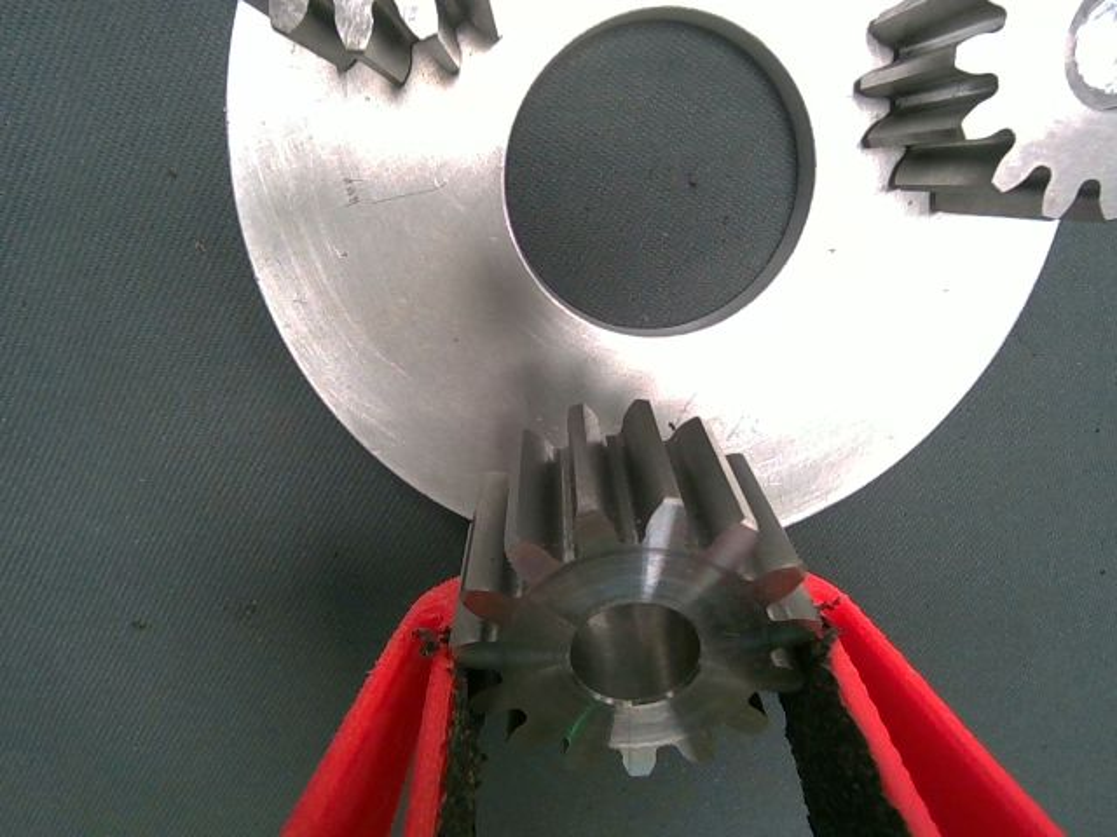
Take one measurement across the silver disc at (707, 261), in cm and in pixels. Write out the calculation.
Actual size ≈ 14.0 cm
Opposite edges: (253, 261), (1042, 261)
Apparent size = 1042 - 253 = 789 px
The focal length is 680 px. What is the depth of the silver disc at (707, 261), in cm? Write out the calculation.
Depth = focal length · actual size / apparent size = 680 · 14.0 / 789 = 12.1 cm
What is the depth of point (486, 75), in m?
0.108
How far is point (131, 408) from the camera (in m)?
0.132
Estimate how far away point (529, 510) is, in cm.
7.8
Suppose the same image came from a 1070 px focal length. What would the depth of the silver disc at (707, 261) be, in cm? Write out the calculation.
Depth = focal length · actual size / apparent size = 1070 · 14.0 / 789 = 19.0 cm
